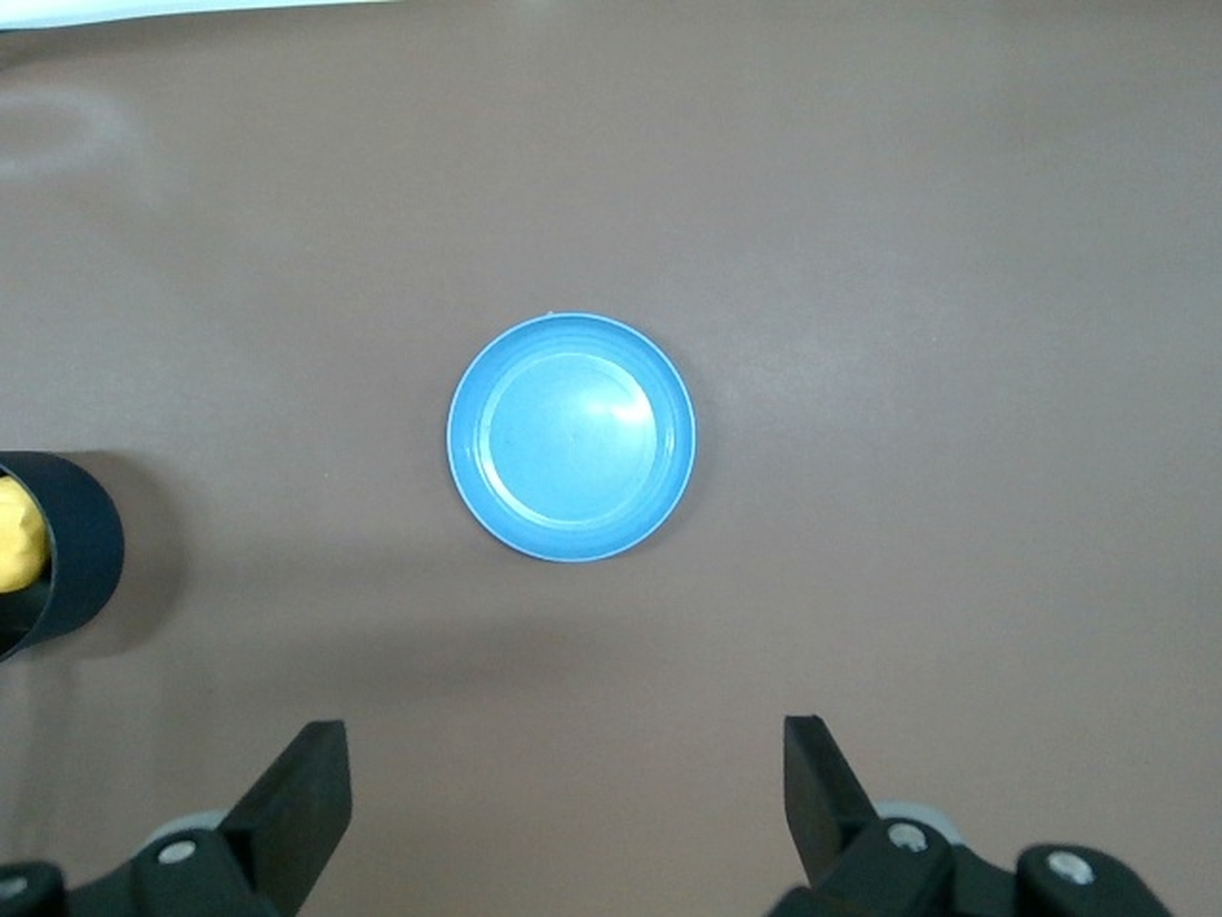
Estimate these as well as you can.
The photo places the blue plate seen at 569,411 at a depth of 0.604 m.
The blue plate seen at 569,411 is roughly 0.197 m across.
Seen from the camera, the yellow potato seen at 23,526 lies at a depth of 0.576 m.
